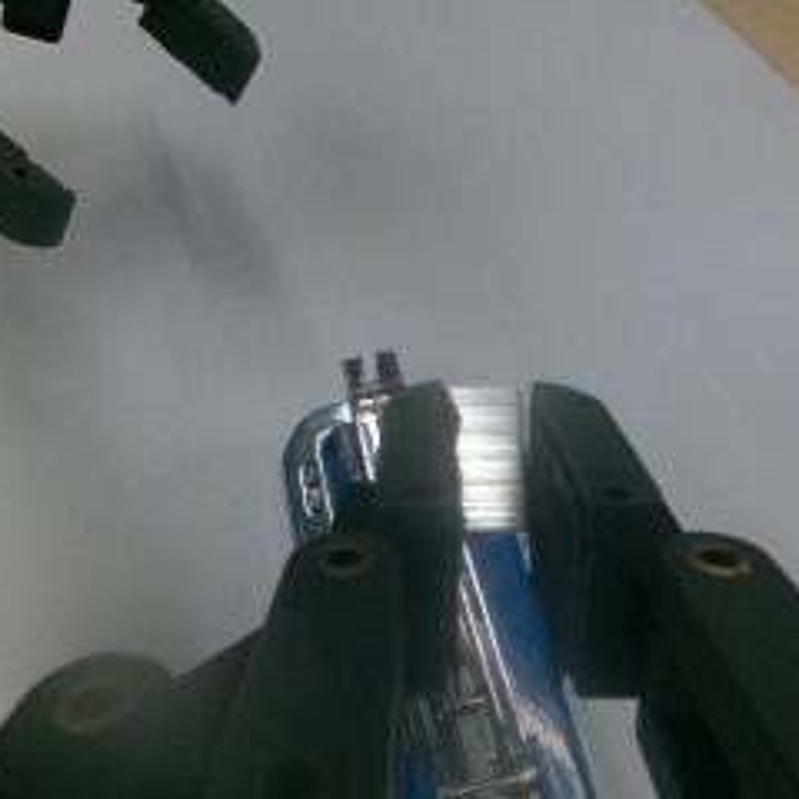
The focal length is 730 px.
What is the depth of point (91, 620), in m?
0.189
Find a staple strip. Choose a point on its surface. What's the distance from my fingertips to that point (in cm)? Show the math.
Where the fingertips would meet: pixel (479, 441), depth ≈ 11.2 cm
Staple strip: pixel (484, 454), depth ≈ 9.2 cm
Forward = object depth - fingertip depth = 9.2 - 11.2 = -2.0 cm
Right of the fingertips ≈ -0.1 cm
Down from the fingertips ≈ 0.1 cm
Distance = √(forward² + right² + down²) = √((-2.0)² + (-0.1)² + 0.1²) = 2.0 cm
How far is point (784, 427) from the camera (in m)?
0.221
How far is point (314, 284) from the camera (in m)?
0.260
